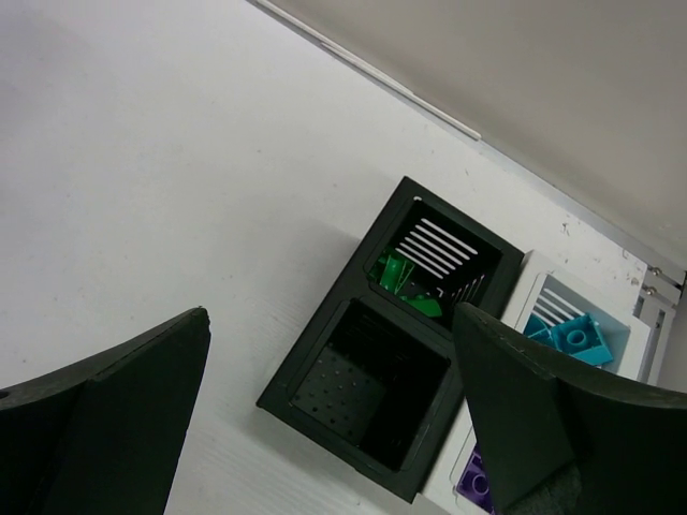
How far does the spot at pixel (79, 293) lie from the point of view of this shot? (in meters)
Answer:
~0.362m
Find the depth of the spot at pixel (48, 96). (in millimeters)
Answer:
~416mm
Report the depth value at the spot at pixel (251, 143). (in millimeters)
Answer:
~444mm
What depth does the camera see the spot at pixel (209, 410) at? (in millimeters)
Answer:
~353mm
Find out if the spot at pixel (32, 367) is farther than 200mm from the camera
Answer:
Yes
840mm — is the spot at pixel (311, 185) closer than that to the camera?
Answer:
Yes
